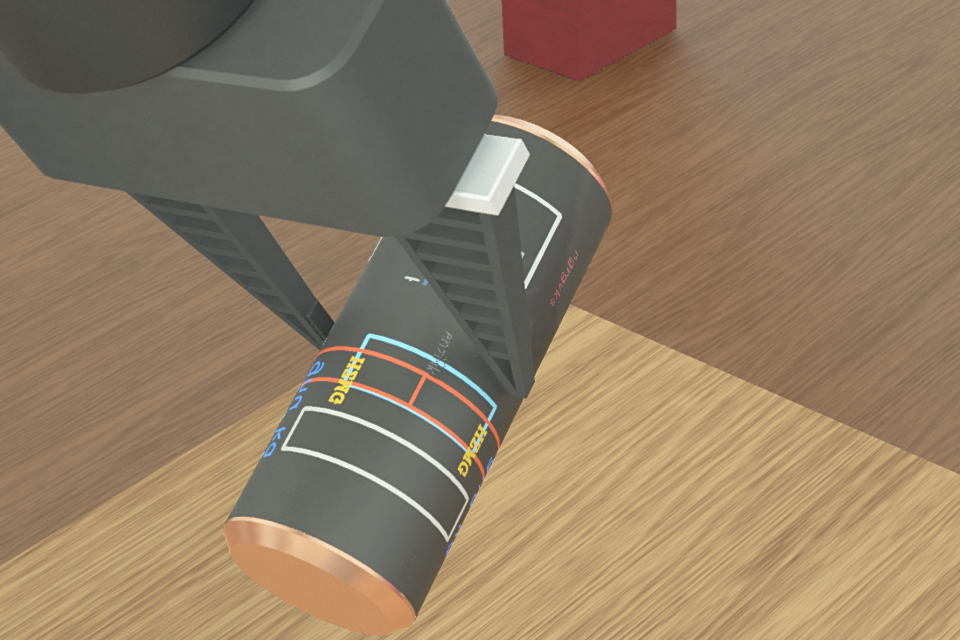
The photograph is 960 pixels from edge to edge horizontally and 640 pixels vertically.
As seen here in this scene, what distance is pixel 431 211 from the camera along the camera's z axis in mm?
400

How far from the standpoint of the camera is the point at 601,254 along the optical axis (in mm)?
2763

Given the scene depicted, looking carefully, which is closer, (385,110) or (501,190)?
(385,110)

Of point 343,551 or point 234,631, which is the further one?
point 234,631

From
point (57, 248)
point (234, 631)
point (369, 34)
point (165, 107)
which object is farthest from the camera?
point (57, 248)

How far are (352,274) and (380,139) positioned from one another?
237.4 cm

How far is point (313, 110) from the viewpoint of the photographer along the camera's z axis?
37.2 cm

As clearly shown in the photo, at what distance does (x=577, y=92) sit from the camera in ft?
10.494

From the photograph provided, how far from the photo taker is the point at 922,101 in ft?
10.212

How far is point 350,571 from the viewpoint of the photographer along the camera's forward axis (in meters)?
0.465

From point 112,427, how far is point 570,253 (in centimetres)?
201.7

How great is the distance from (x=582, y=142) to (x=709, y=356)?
0.625 meters

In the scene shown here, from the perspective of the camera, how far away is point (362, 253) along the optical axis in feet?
9.176

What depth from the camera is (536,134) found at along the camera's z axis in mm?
514

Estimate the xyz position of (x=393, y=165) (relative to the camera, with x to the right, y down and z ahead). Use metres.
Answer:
(-0.017, -0.031, 0.387)

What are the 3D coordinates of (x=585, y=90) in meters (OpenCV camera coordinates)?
(0.173, -0.376, 3.203)

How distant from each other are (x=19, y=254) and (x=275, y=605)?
6.741ft
